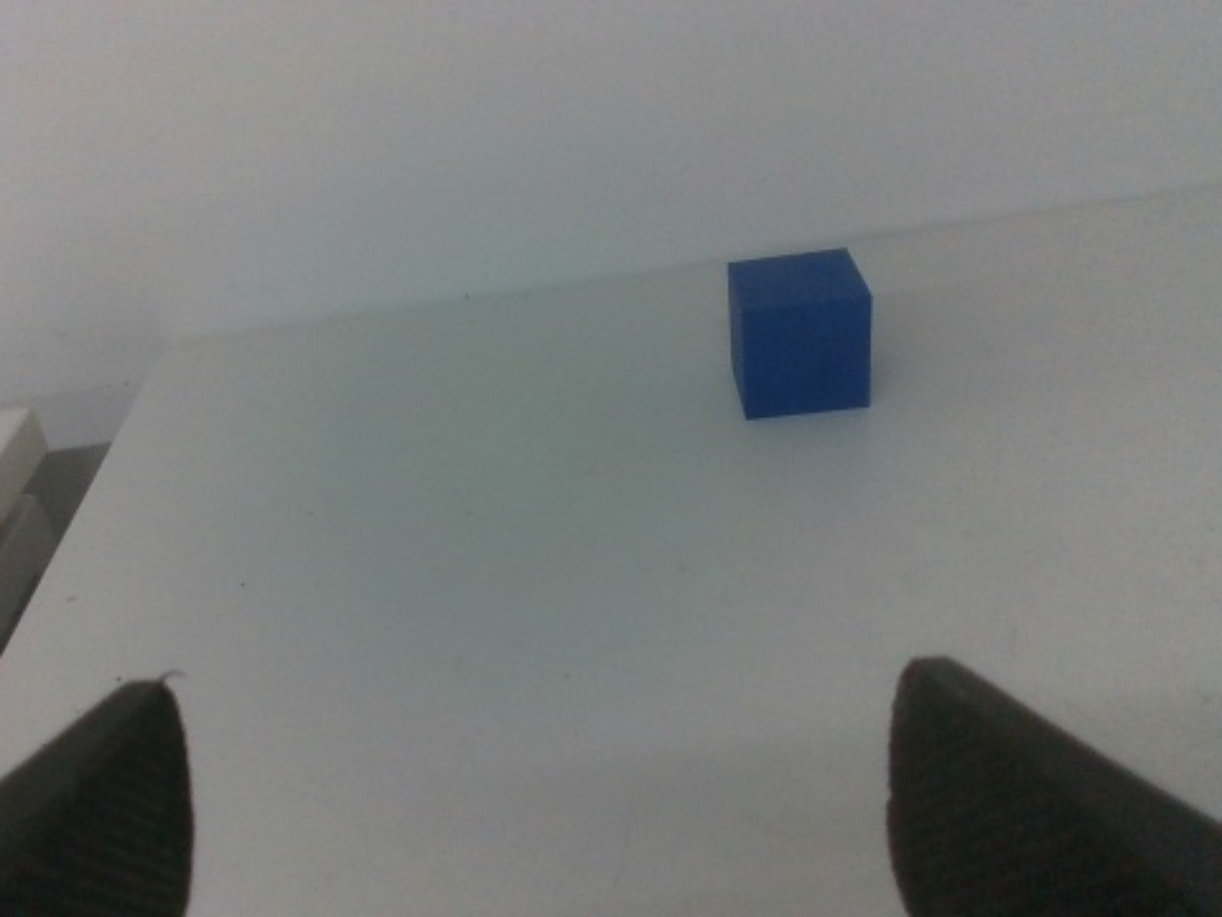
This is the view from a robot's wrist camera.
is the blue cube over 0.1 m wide No.
